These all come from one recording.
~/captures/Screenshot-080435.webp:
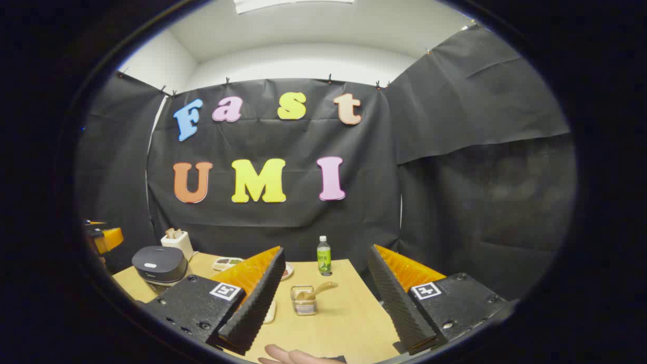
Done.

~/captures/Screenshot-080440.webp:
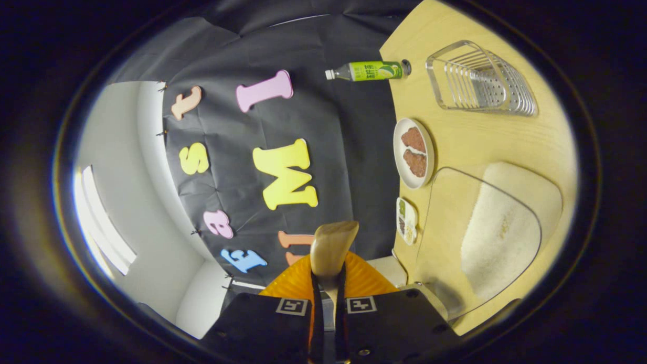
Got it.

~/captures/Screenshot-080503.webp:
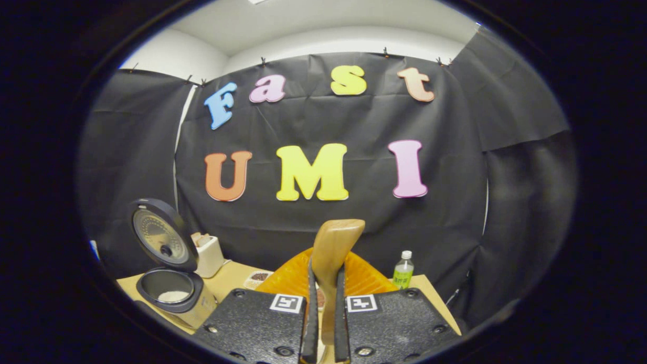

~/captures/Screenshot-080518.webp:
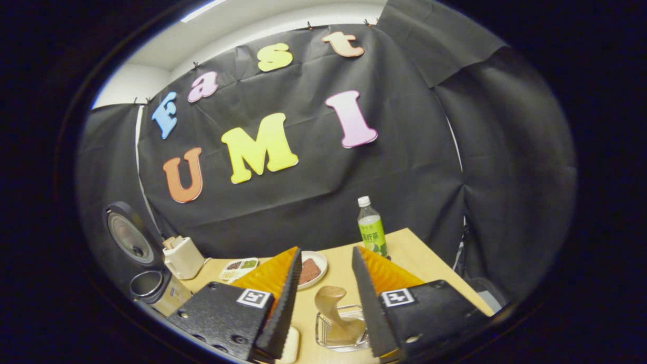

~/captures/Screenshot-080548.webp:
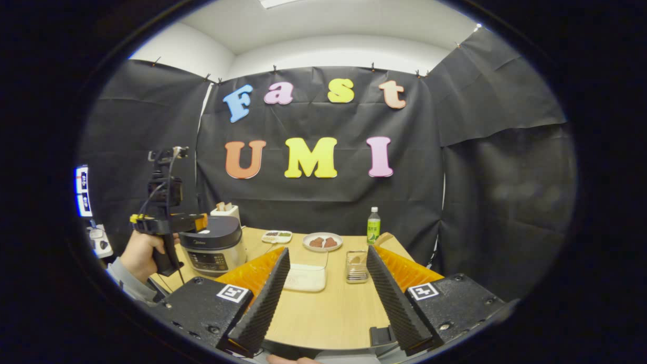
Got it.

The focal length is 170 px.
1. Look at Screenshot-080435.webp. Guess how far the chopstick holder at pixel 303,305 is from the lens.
Approx. 395 millimetres
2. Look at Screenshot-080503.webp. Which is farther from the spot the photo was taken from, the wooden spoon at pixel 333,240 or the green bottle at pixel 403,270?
The green bottle
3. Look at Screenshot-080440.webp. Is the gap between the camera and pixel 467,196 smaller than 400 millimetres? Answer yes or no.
Yes
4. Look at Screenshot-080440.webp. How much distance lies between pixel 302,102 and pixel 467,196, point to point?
Approx. 733 millimetres
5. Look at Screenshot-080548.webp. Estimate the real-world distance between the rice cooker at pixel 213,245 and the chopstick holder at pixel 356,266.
Approx. 457 millimetres
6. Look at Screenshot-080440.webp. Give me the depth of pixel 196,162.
Approx. 839 millimetres
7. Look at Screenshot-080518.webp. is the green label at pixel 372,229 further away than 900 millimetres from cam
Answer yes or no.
No
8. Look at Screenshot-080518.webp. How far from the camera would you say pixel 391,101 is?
Approx. 680 millimetres
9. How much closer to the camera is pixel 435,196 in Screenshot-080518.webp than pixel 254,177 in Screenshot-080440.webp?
173 millimetres
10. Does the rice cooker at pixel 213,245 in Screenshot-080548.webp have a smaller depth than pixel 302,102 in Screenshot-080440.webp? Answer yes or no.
Yes
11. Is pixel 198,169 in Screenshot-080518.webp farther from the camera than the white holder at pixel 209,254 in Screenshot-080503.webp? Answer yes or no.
Yes
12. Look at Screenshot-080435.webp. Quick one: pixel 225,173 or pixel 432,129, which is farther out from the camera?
Pixel 225,173
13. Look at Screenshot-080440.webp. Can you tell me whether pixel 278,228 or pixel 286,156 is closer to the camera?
Pixel 286,156
